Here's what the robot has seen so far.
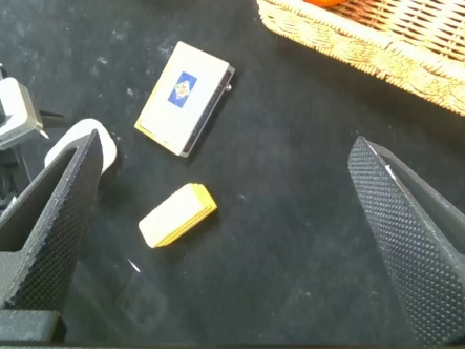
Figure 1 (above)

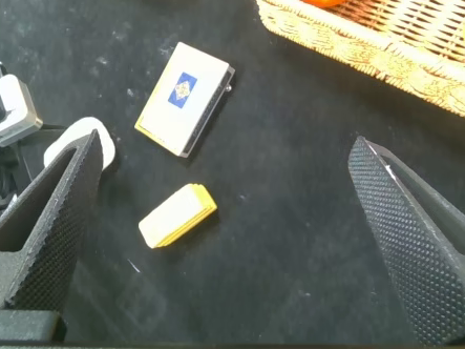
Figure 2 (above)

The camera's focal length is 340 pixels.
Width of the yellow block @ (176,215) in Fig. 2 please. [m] 0.034 m.
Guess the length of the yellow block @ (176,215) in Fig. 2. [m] 0.072 m.
